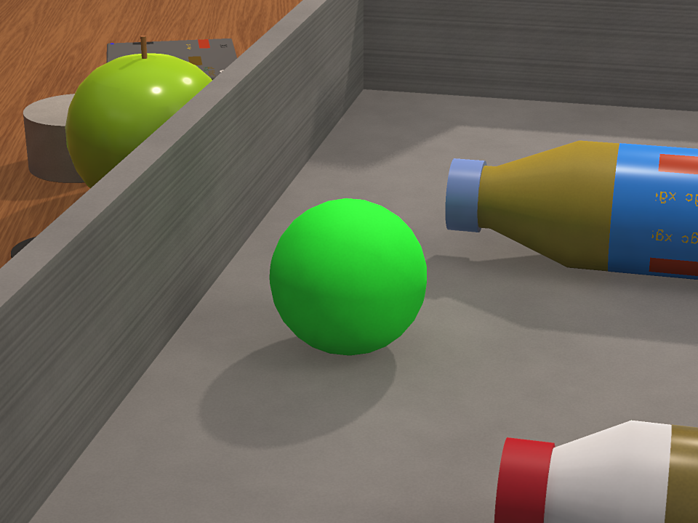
<question>i need the depth for the ball at (348, 277)
Measure in cm.</question>
<answer>48.1 cm.</answer>
<question>what is distance of the surface at (320, 142) to the camera
Measure in cm.</question>
<answer>72.6 cm.</answer>
<question>How far do you reckon the surface at (531, 227) is from the surface at (320, 142)? Measure in cm.</question>
<answer>18.9 cm.</answer>
<question>The surface at (320, 438) is less than 70 cm from camera, true? True or false?</question>
<answer>True.</answer>
<question>How far apart are the surface at (320, 438) and the bottle at (588, 205) in real space, point to point? Measure in cm.</question>
<answer>15.9 cm.</answer>
<question>How far back from the lens is the bottle at (588, 205)? Measure in cm.</question>
<answer>55.2 cm.</answer>
<question>Which one's nearer, the surface at (664, 374) or the surface at (504, 272)?</question>
<answer>The surface at (664, 374).</answer>
<question>Estimate the distance that separates the ball at (348, 277) and the surface at (664, 374). Measure in cm.</question>
<answer>11.9 cm.</answer>
